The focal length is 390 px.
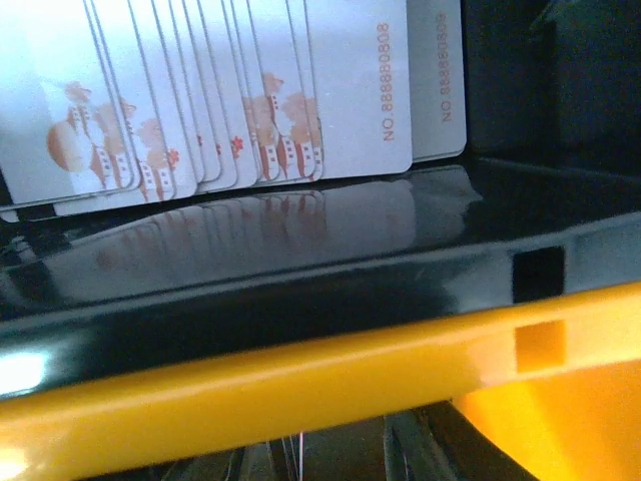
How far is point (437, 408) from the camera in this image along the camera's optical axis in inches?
2.58

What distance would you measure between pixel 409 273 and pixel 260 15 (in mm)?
87

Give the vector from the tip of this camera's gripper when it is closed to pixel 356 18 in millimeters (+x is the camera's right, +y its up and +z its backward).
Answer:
(8, 92, -9)

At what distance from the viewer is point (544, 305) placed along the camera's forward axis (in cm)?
5.2

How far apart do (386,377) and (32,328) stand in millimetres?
42

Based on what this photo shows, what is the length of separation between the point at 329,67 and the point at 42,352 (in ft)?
0.31

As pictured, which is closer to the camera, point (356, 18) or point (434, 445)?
point (434, 445)

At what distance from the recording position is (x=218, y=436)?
48 mm

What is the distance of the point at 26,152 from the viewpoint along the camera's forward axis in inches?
4.22

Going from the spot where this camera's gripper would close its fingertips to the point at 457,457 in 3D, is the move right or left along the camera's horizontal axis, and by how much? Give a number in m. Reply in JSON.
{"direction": "right", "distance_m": 0.017}

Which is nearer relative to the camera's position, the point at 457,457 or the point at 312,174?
the point at 457,457

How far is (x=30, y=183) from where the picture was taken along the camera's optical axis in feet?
0.36

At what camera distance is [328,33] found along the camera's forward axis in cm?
10.5

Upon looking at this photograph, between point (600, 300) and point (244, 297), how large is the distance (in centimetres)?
4.7

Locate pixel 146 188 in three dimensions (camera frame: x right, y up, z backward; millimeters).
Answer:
(-50, 14, -112)

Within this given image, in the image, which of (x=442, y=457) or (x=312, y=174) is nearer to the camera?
(x=442, y=457)

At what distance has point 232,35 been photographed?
4.09 inches

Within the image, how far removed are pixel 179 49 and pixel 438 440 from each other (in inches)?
4.25

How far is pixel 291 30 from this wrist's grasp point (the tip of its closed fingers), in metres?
0.09

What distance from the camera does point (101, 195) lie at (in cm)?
11.2

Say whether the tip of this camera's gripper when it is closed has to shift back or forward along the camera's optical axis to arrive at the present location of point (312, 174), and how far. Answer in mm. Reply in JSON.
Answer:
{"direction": "forward", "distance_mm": 19}

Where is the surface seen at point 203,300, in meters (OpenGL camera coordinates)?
(-0.014, -0.007, -0.046)

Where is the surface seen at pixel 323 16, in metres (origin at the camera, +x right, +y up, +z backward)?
(0.001, 0.059, -0.104)

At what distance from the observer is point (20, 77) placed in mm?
102

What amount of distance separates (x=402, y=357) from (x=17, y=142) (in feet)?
0.38
